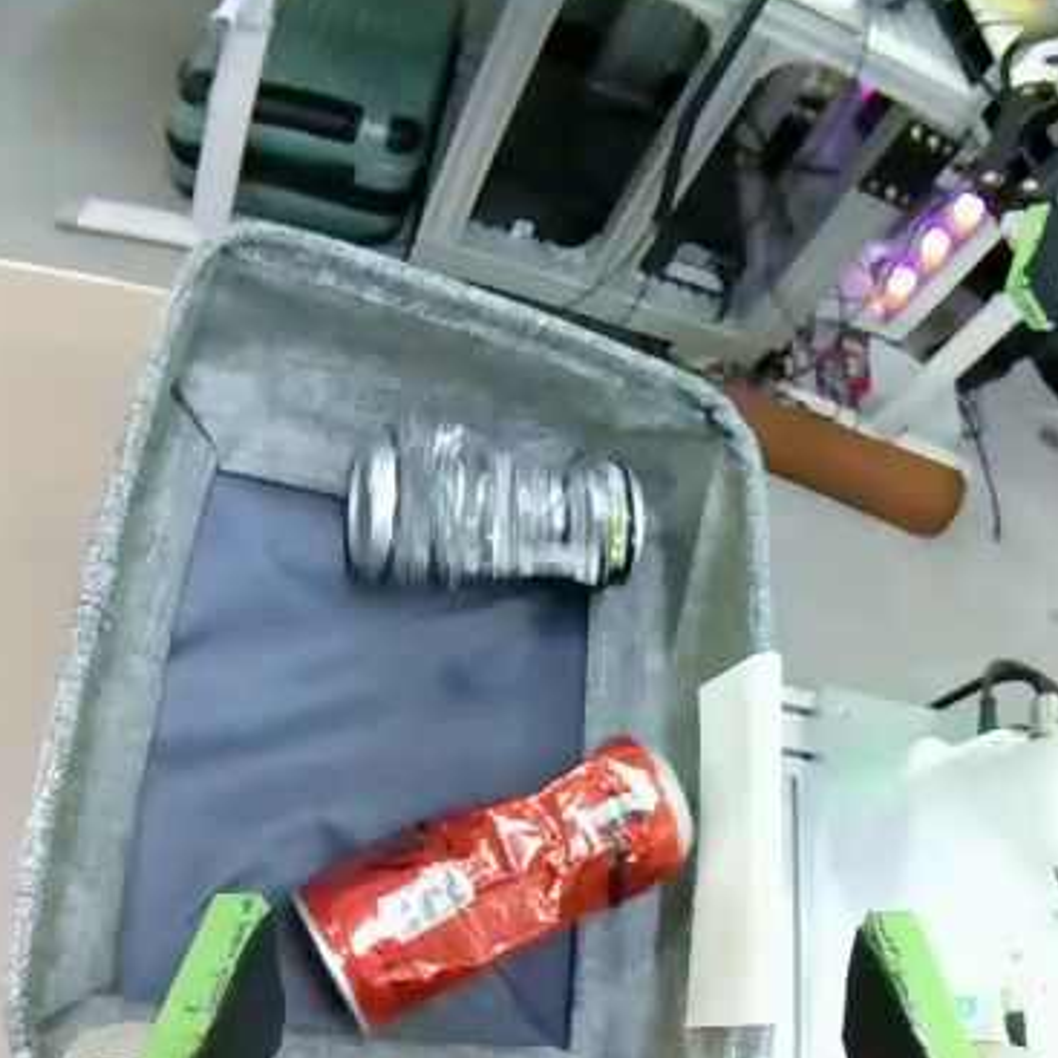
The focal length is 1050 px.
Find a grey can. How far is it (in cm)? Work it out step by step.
Location: (494, 514)
Opposite edges: (344, 499), (643, 510)
Apparent span = sqrt((643 - 344)**2 + (510 - 499)**2) = 299 px
Physical span ~ 12.5 cm
Depth = focal length * physical span / apparent span = 1050 * 12.5 / 299 = 43.9 cm
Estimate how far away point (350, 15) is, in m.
1.425
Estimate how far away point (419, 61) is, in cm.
143.1
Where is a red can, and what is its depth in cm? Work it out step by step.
Location: (494, 880)
Opposite edges: (468, 811), (533, 940)
Apparent span = sqrt((533 - 468)**2 + (940 - 811)**2) = 144 px
Physical span ~ 4.7 cm
Depth = focal length * physical span / apparent span = 1050 * 4.7 / 144 = 34.3 cm
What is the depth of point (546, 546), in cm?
42.2
